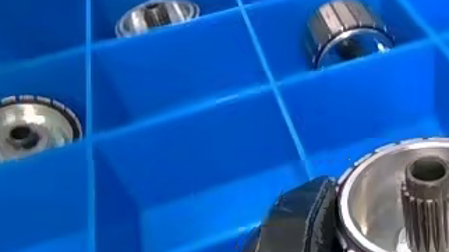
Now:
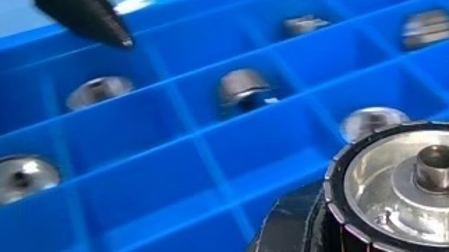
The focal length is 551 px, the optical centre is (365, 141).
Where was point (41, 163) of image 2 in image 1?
[62, 107]
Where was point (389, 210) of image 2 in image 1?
moved
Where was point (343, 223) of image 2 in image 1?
on the gripper
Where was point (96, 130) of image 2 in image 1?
[142, 67]
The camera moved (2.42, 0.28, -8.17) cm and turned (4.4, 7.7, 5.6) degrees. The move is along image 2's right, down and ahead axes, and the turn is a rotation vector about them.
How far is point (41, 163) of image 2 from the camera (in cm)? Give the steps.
Match in image 1: (62, 107)
Lens distortion: too large to triangulate
Estimated depth ≈ 24.3 cm
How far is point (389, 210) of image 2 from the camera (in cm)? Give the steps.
Match in image 1: it moved, so can't triangulate
Estimated depth ≈ 8.3 cm
